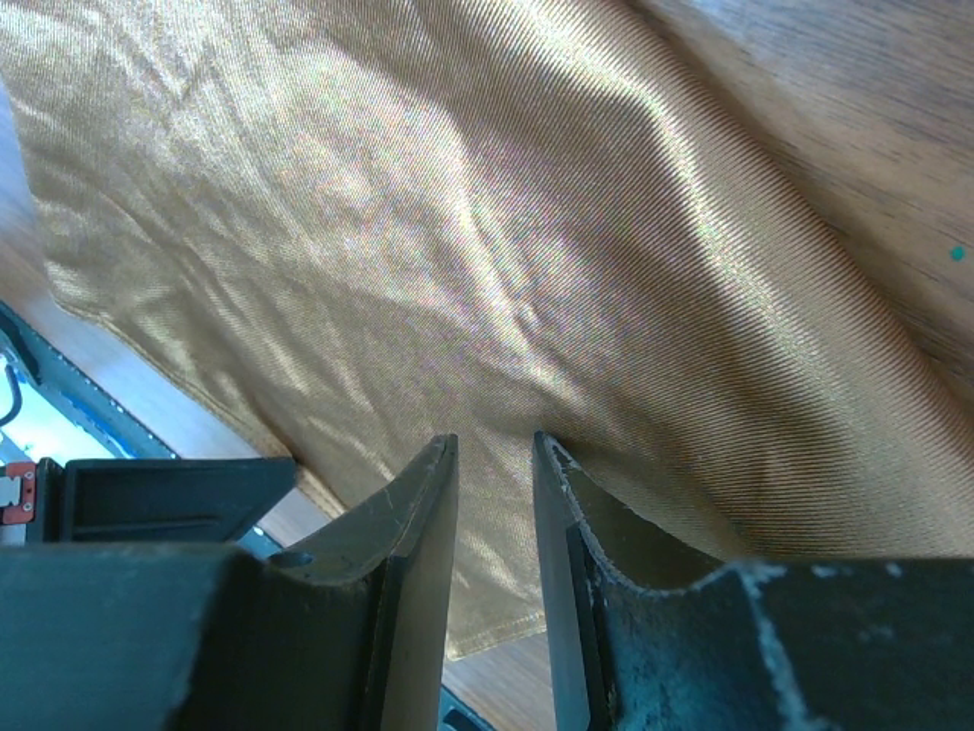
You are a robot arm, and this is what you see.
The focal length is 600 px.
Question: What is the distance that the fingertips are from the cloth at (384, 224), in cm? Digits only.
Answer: 6

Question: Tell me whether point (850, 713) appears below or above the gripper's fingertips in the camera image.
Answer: below

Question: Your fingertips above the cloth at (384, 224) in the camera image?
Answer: no

